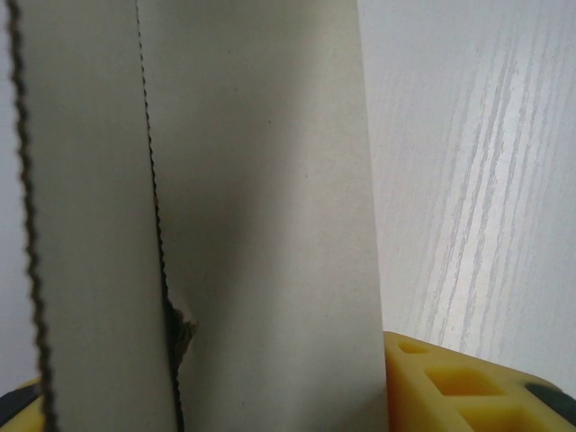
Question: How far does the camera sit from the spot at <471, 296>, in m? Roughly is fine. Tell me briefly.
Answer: The spot at <471, 296> is at a depth of 0.16 m.

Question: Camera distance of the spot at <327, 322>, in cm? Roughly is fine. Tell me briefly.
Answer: The distance from the camera to the spot at <327, 322> is 7 cm.

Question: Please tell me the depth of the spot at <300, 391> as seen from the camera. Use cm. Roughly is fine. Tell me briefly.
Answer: The z-distance from the camera to the spot at <300, 391> is 7 cm.

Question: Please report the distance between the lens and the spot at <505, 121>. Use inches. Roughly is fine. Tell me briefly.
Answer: The distance between the lens and the spot at <505, 121> is 6 in.

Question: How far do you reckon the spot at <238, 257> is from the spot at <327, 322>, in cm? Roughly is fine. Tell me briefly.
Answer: The distance separating the spot at <238, 257> and the spot at <327, 322> is roughly 2 cm.

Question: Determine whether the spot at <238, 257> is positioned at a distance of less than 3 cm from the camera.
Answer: No.

